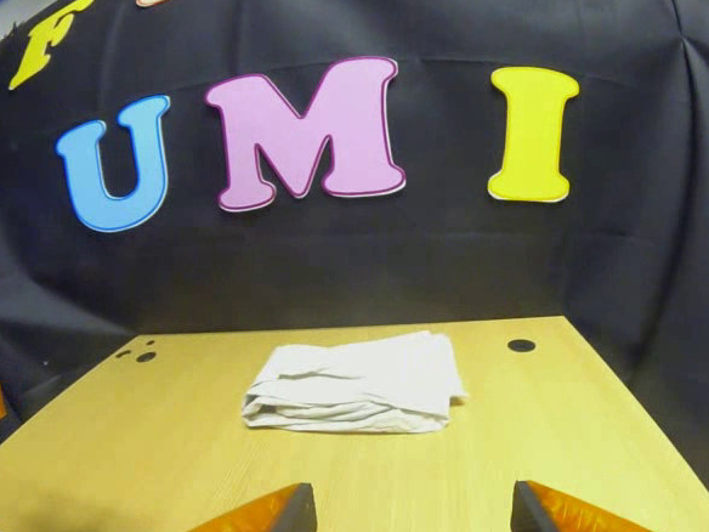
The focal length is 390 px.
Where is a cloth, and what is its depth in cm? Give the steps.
Position in the image: (376, 385)
Edges: (254, 381), (460, 381)
Apparent span = 460 − 254 = 206 px
Real span ≈ 32.1 cm
Distance from the camera = focal length × real span / apparent span = 390 × 32.1 / 206 = 60.8 cm
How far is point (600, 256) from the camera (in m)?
0.780
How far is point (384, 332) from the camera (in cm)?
83.1
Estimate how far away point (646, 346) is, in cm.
80.8
